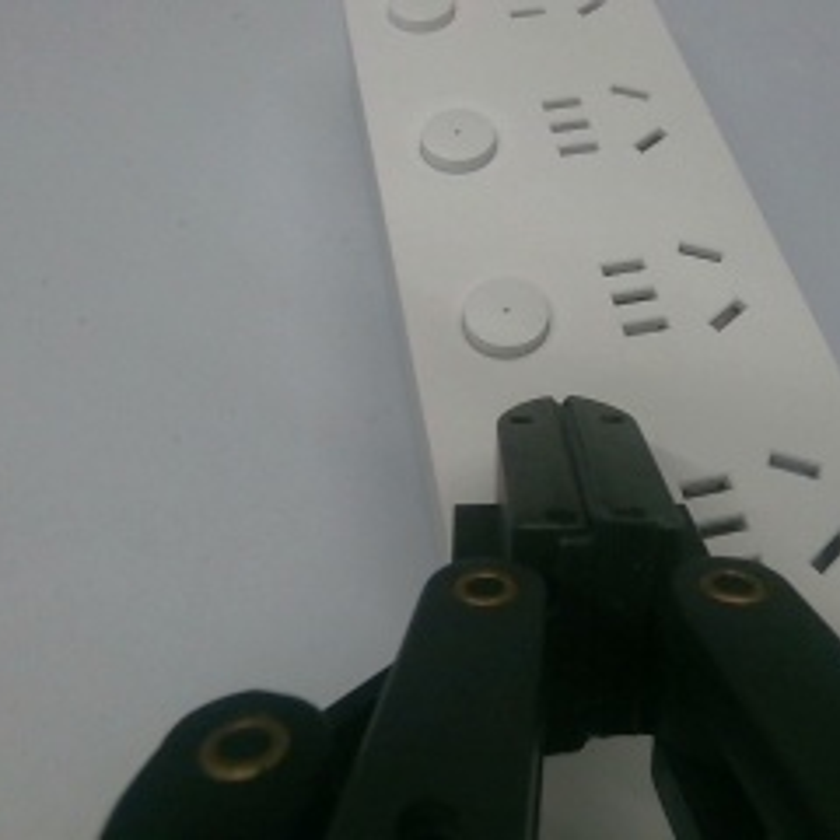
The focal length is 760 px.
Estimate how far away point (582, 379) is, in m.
0.113
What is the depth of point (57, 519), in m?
0.141
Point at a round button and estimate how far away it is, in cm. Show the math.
Position in the image: (505, 320)
Opposite edges: (463, 318), (551, 318)
Apparent span = 551 − 463 = 88 px
Actual span ≈ 1.4 cm
Distance from the camera = focal length × actual span / apparent span = 760 × 1.4 / 88 = 12.1 cm
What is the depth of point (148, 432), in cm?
15.0
